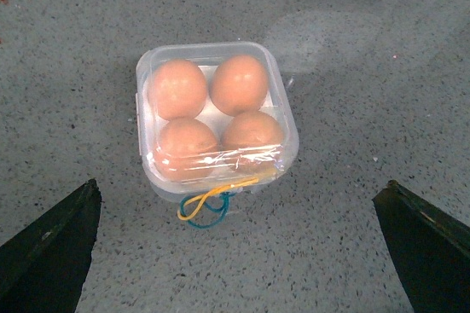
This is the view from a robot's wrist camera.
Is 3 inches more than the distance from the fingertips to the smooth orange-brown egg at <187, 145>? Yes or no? no
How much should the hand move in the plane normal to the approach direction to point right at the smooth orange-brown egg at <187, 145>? 0.021 meters left and 0.046 meters down
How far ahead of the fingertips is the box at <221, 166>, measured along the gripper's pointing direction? around 0.086 meters
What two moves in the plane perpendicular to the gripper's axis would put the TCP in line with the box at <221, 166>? 0.001 meters left and 0.057 meters down
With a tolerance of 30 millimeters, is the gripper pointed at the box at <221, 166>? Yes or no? no
